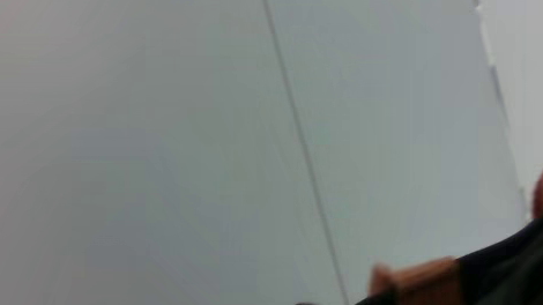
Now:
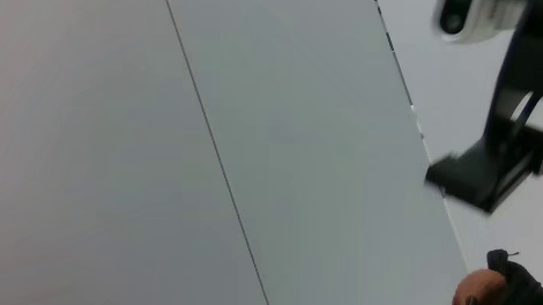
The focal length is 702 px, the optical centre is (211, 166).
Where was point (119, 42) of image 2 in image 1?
out of view
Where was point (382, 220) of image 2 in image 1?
[436, 118]
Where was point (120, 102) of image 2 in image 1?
out of view
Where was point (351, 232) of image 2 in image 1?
[404, 129]
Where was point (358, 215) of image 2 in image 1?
[412, 112]
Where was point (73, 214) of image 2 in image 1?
[125, 91]
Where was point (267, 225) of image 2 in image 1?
[319, 116]
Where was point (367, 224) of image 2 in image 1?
[421, 122]
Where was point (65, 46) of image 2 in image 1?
out of view
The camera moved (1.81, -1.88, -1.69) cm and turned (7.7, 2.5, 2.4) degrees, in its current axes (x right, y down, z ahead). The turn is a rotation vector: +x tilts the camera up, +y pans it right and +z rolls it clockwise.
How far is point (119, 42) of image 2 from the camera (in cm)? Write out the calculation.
Same point in image 1: out of view, so can't triangulate
Depth ≈ 59.2 cm
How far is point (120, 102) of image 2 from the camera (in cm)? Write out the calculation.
Same point in image 1: out of view, so can't triangulate
Depth ≈ 58.1 cm
